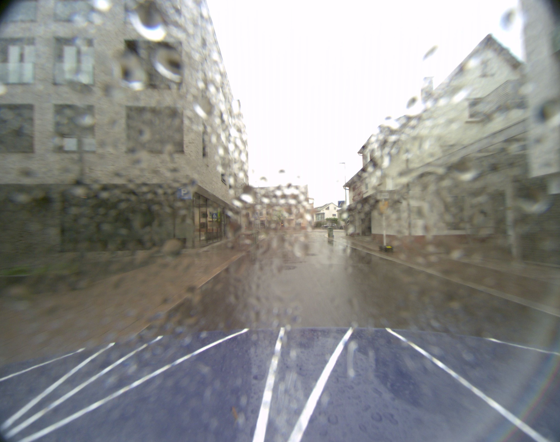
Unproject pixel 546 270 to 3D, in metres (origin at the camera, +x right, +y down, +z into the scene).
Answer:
(10.18, 1.88, 7.57)

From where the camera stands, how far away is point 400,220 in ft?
35.8

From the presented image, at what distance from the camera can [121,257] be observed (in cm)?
1207

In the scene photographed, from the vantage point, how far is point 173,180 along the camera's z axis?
405 inches

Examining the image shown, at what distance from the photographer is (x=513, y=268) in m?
7.08

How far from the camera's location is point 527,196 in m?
8.25

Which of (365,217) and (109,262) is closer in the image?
(109,262)

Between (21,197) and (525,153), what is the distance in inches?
913

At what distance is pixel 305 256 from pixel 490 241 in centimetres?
920

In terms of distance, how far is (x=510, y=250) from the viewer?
8.83m

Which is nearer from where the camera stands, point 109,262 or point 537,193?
point 537,193

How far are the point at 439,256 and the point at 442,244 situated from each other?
1.61 m

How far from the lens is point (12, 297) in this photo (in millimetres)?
4731

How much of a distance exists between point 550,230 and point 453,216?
10.4 ft

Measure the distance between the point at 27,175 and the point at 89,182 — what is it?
9.08ft

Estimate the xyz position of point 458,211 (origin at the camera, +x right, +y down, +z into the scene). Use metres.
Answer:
(9.23, -0.51, 10.44)

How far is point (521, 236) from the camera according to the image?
853 cm

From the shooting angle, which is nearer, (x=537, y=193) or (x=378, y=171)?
(x=537, y=193)

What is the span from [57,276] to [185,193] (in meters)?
6.35

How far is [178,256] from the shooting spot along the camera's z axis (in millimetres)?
11169

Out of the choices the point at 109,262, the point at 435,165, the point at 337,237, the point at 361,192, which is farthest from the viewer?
the point at 337,237

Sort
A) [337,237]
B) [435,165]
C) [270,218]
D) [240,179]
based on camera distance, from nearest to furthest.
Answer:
[435,165] < [337,237] < [240,179] < [270,218]

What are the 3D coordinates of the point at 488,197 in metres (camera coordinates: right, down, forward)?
(10.43, -1.16, 10.07)
